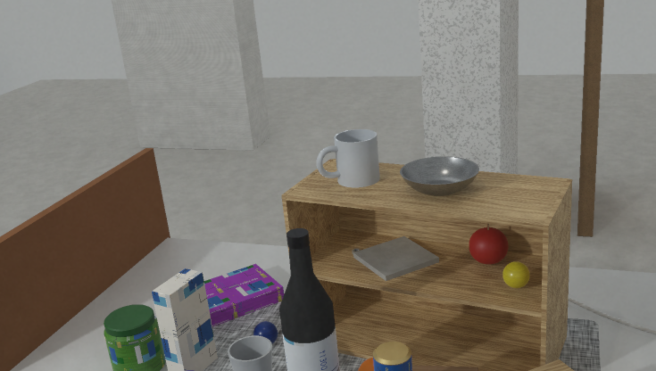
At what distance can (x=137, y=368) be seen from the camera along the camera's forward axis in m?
1.206

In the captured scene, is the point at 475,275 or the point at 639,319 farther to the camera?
the point at 639,319

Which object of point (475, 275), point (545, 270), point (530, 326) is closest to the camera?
point (545, 270)

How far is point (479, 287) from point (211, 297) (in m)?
0.539

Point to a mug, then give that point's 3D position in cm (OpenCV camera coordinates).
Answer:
[353,158], at (4.1, -4.3, 115.7)

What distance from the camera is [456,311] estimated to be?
130.9 cm

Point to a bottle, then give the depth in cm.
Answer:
(309, 331), 100.4 cm

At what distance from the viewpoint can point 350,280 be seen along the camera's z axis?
117.6 centimetres

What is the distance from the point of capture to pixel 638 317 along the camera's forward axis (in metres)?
1.259

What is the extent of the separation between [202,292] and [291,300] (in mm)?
254

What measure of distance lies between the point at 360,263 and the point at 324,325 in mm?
232

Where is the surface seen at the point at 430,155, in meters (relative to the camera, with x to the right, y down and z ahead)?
(0.332, -0.097, 2.374)

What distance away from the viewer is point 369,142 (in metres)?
1.154

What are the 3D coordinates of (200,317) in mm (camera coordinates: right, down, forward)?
(-210, 217, 1208)

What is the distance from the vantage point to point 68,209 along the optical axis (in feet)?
4.639

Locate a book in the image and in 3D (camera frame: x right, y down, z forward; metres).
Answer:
(241, 293), at (-0.165, 0.207, 1.403)

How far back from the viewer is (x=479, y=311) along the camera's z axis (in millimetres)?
1287

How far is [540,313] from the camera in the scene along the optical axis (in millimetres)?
1038

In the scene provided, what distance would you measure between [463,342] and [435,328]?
0.063m

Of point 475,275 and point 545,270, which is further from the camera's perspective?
point 475,275
